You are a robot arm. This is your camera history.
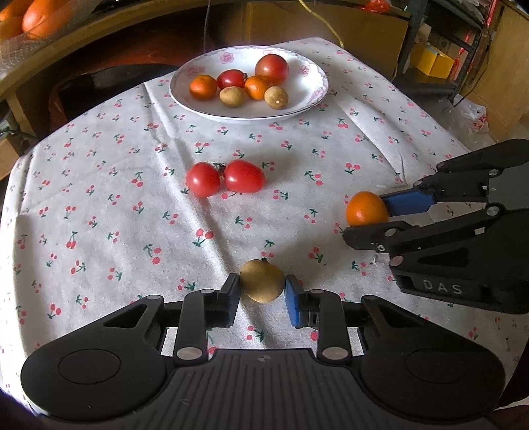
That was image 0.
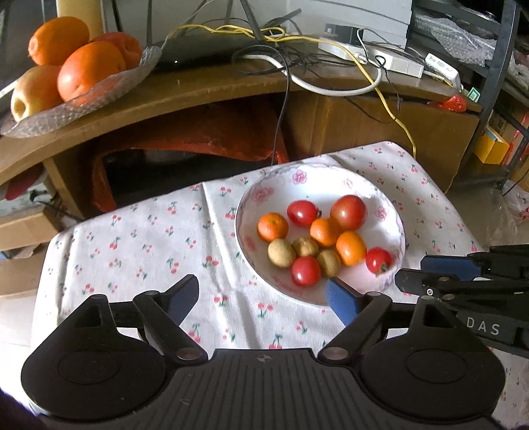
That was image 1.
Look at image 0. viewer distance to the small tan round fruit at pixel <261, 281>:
0.138 m
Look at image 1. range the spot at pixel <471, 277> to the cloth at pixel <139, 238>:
0.332 m
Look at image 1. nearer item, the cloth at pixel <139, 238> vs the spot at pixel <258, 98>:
The cloth at pixel <139, 238>
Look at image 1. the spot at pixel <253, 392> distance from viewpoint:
0.046 m
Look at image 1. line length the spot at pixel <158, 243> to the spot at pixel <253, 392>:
0.247 m
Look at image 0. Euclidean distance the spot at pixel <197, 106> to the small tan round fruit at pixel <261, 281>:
0.199 m
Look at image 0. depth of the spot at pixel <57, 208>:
0.188 m
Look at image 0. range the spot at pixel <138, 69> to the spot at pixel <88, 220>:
0.311 m
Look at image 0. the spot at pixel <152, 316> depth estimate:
0.077 m
